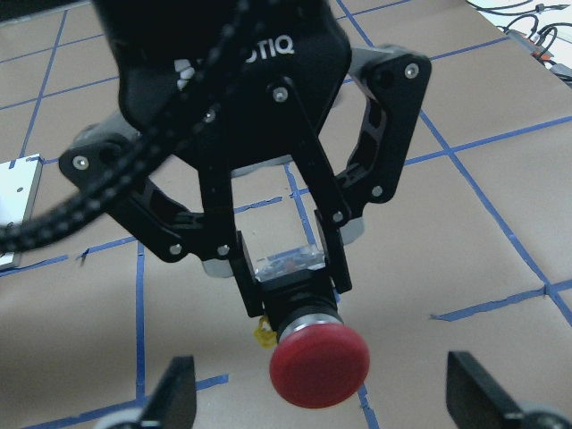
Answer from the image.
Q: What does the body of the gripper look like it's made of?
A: Black plastic or coated metal
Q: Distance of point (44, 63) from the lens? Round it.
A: 102 cm.
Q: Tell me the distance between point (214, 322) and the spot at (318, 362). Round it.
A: 37 cm.
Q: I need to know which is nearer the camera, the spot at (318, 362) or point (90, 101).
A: The spot at (318, 362).
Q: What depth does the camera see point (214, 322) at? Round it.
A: 51 cm.
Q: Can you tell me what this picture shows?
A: A black robotic gripper holds an object with a round red end above a tan surface marked with a grid of blue lines.
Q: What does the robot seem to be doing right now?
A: Gripping a small red-ended object
